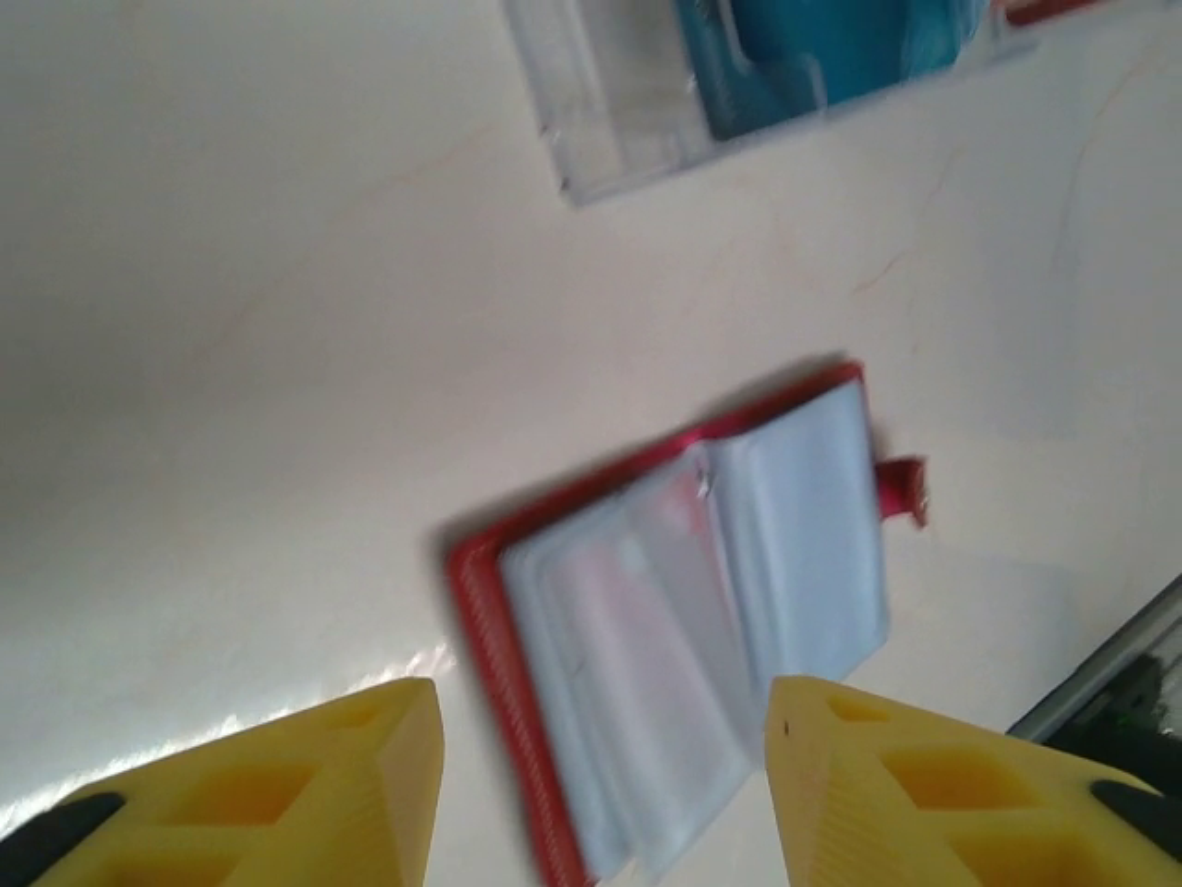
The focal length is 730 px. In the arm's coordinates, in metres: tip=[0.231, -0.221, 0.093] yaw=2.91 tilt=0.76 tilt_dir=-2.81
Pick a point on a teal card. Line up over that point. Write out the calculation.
Teal card: at (813, 47)
Going straight down, the gripper lands at: (375, 588)
Gap right in the image ≈ 0.074 m
Gap up in the image ≈ 0.111 m
Image right, in the arm's axes = (cos(yaw), sin(yaw)) = (cos(2.91), sin(2.91)) = (-0.973, 0.230)
Image up, in the arm's axes = (-sin(yaw), cos(yaw)) = (-0.230, -0.973)
Move = gap right × image right + gap up × image up = 0.074 × (-0.973, 0.230) + 0.111 × (-0.230, -0.973) = (-0.098, -0.091) m
Goal = tip + move = (0.231, -0.221) + (-0.098, -0.091) = (0.133, -0.312) m
Distance to move = √((-0.098)² + (-0.091)²) = 0.134 m
Lined up before the move (within 0.02 m)? 0.134 ≥ 0.02, so no
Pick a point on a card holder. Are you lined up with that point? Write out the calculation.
Card holder: at (684, 619)
Going straight down, the gripper lands at: (375, 588)
Gap right in the image ≈ 0.084 m
Gap up in the image ≈ -0.022 m
Image right, in the arm's axes = (cos(yaw), sin(yaw)) = (cos(2.91), sin(2.91)) = (-0.973, 0.230)
Image up, in the arm's axes = (-sin(yaw), cos(yaw)) = (-0.230, -0.973)
Move = gap right × image right + gap up × image up = 0.084 × (-0.973, 0.230) + (-0.022) × (-0.230, -0.973) = (-0.077, 0.041) m
Goal = tip + move = (0.231, -0.221) + (-0.077, 0.041) = (0.154, -0.180) m
Distance to move = √((-0.077)² + 0.041²) = 0.087 m
Lined up (within 0.02 m)? 0.087 ≥ 0.02, so no
